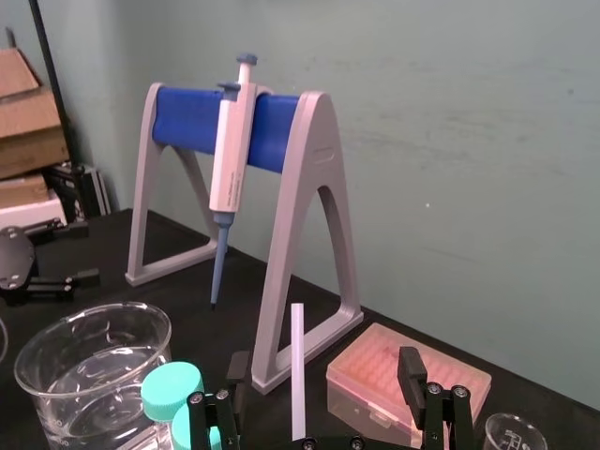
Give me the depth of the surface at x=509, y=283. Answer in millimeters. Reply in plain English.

About 632 mm.

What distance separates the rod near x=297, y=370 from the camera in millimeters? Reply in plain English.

It's roughly 196 mm from the lens.

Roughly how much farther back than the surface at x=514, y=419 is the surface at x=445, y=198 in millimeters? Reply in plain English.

Around 379 mm, I think.

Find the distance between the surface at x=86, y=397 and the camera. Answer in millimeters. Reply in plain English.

Looks like 214 mm.

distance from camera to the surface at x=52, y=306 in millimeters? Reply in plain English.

It's roughly 493 mm from the lens.

